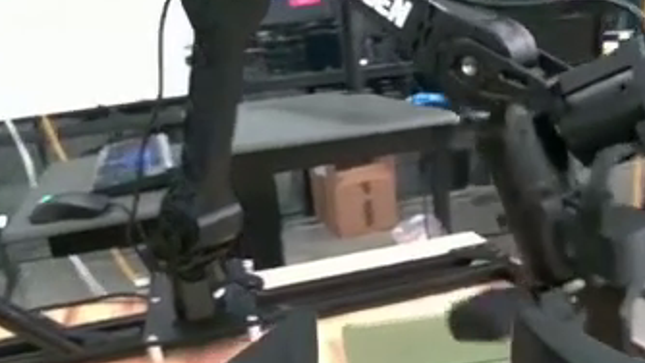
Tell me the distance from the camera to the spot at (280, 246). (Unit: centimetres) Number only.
111.5
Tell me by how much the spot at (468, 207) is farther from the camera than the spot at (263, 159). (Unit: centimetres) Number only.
242.8
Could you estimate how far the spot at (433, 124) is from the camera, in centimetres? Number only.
110.0
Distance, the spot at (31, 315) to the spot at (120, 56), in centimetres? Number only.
235.0
